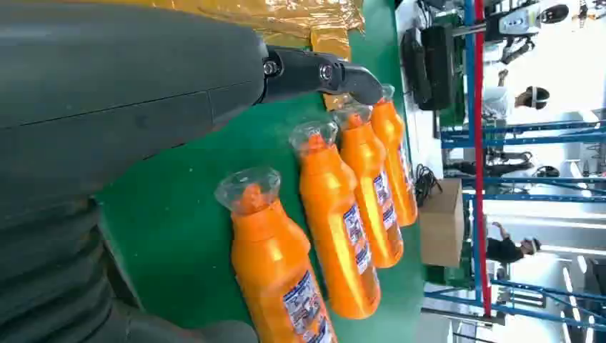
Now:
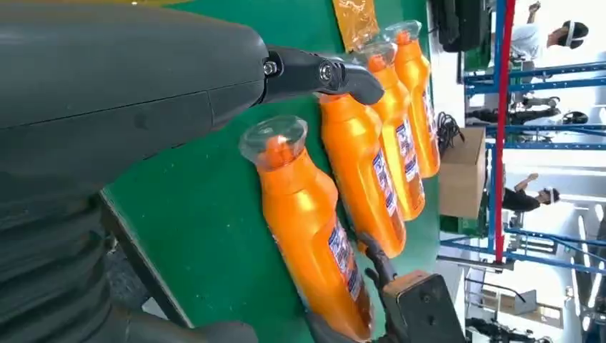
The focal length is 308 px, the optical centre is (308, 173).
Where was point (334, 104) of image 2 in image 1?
[312, 157]
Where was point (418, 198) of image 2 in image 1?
[397, 246]
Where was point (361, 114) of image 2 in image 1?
[337, 169]
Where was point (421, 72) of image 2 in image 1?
[396, 129]
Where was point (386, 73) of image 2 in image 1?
[363, 130]
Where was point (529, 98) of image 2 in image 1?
[504, 152]
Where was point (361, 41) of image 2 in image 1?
[341, 102]
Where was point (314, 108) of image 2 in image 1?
[294, 161]
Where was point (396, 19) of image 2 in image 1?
hidden
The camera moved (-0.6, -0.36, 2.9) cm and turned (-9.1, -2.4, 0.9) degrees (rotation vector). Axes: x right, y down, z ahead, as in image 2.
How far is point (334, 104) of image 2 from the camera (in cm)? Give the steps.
Same point in image 1: (312, 157)
Lens distortion: small
Corrected for the turn = (312, 157) rotated by (9.1, 2.4, -0.9) degrees = (325, 107)
Disparity in x = 325 - 334 = -9 px, too small to triangulate
Estimated depth: about 33.1 cm
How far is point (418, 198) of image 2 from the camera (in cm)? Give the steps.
Same point in image 1: (397, 246)
Lens distortion: small
Corrected for the turn = (397, 246) rotated by (9.1, 2.4, -0.9) degrees = (410, 195)
Disparity in x = 410 - 418 = -8 px, too small to triangulate
Estimated depth: about 50.9 cm
